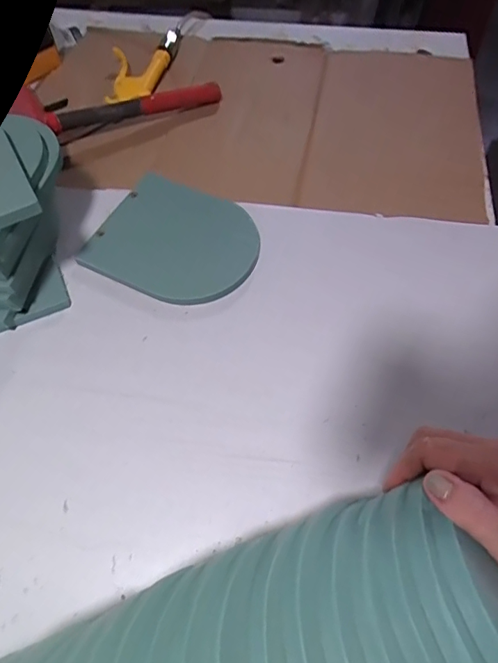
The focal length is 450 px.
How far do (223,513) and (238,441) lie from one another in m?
0.06

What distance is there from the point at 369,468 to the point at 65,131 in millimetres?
547

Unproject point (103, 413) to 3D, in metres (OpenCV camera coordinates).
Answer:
(-0.129, 0.073, 0.397)

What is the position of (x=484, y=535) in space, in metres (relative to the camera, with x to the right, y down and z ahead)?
(0.119, 0.103, 0.225)

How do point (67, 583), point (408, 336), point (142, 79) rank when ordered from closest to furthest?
point (67, 583) < point (408, 336) < point (142, 79)

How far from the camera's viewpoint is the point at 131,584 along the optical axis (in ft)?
1.08

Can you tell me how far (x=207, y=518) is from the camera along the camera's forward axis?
35.3 centimetres

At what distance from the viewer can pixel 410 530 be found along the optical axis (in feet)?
0.79

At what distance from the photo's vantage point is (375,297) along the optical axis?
471 millimetres

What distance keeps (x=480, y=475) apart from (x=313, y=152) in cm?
48.5

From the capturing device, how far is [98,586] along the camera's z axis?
328 millimetres

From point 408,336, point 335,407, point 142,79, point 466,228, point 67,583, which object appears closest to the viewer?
point 67,583

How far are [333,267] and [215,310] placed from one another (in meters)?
0.14

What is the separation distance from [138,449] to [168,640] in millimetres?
186

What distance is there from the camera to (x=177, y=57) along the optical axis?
2.302 feet

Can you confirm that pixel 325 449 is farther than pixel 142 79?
No

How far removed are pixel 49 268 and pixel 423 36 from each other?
2.591ft

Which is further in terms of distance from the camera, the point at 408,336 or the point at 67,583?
the point at 408,336

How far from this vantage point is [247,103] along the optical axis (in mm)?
636

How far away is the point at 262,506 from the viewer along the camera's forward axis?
1.160 feet

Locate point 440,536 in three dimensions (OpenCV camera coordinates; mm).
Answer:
(100, 107, 232)

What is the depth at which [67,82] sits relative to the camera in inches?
26.88

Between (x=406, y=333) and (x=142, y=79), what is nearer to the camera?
(x=406, y=333)
